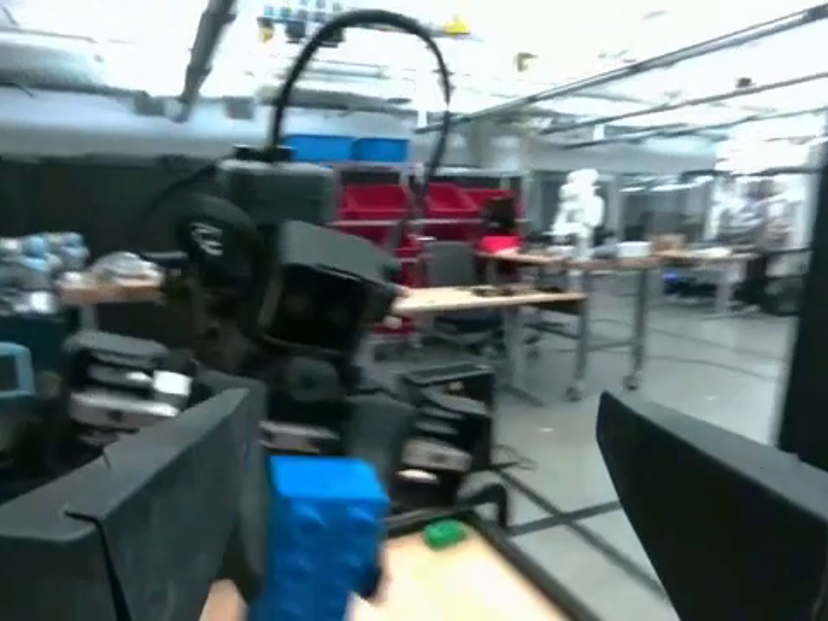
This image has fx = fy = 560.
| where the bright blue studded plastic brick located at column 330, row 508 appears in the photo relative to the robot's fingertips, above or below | below |
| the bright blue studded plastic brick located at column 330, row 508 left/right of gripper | left |
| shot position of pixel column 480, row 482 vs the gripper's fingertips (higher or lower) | lower |
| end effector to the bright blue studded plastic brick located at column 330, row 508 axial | 3.7 cm |
